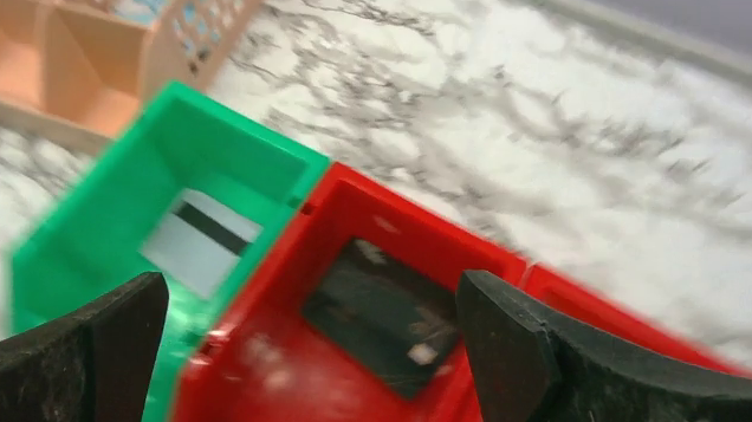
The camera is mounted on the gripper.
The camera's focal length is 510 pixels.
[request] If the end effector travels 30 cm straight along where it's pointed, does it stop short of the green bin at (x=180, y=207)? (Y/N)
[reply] N.
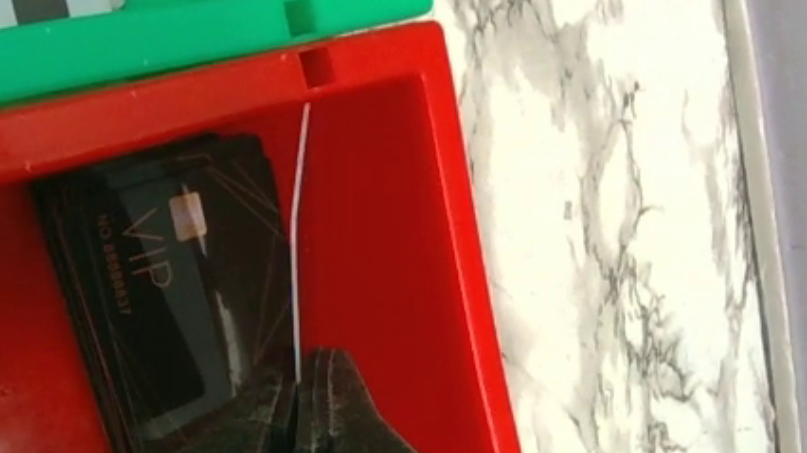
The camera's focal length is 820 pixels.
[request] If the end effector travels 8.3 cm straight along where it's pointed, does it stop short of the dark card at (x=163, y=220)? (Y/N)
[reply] N.
